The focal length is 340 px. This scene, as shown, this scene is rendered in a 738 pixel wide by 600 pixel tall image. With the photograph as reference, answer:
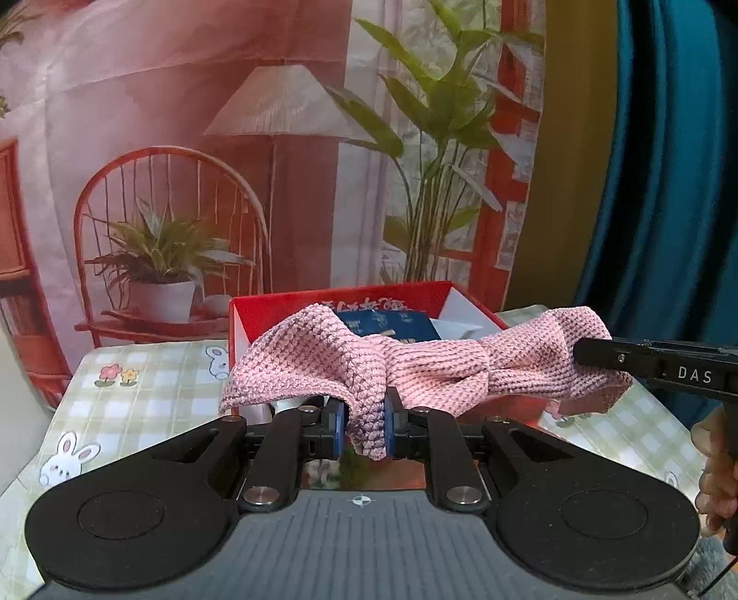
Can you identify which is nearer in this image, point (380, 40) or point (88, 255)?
point (380, 40)

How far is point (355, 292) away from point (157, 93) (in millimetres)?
479

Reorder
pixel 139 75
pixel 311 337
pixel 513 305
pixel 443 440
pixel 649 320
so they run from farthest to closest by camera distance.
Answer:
pixel 513 305 > pixel 649 320 > pixel 139 75 > pixel 311 337 > pixel 443 440

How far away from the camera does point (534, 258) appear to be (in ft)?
2.346

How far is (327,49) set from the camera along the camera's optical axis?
432 millimetres

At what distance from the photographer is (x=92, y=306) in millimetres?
595

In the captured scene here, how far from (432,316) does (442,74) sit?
41.6 cm

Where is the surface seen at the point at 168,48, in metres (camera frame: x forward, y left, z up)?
(0.377, 0.319, 0.429)

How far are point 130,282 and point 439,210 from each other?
63.5cm

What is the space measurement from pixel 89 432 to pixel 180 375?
170mm

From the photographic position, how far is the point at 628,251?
0.643 m

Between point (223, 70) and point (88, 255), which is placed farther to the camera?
point (88, 255)

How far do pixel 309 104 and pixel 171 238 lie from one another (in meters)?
0.345

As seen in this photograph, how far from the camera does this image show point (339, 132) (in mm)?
514

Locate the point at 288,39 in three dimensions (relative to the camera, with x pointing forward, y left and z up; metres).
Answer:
(0.413, 0.115, 0.427)

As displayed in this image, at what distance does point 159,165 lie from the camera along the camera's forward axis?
0.487m

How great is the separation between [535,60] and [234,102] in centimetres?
56.3

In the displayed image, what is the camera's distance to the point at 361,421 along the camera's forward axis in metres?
0.135

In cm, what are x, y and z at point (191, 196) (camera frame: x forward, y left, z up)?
(52.9, 29.9, 19.5)

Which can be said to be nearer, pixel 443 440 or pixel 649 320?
pixel 443 440

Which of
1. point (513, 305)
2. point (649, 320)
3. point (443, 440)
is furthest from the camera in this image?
point (513, 305)

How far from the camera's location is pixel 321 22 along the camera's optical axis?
0.405 metres

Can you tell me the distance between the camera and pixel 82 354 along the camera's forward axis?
0.648 metres
